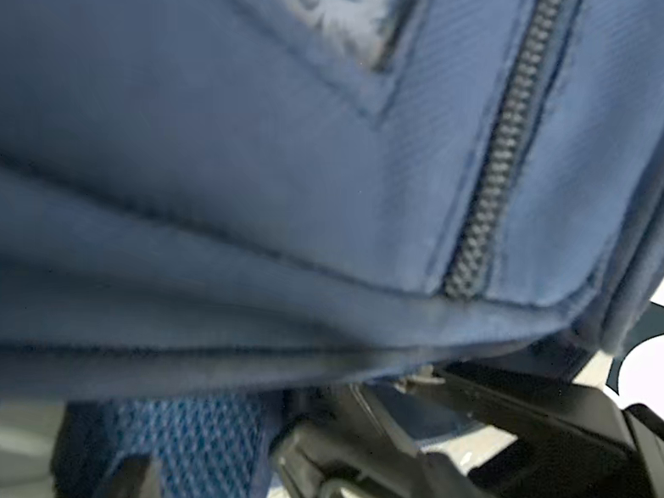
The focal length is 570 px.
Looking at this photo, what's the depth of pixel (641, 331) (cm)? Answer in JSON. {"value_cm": 73.6}
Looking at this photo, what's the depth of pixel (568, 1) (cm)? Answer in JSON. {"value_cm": 9.1}
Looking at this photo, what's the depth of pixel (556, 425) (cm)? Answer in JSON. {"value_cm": 13.0}
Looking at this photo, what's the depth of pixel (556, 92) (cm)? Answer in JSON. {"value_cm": 9.6}
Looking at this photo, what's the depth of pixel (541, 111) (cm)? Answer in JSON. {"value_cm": 9.5}
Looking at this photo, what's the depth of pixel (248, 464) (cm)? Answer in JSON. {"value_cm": 12.9}
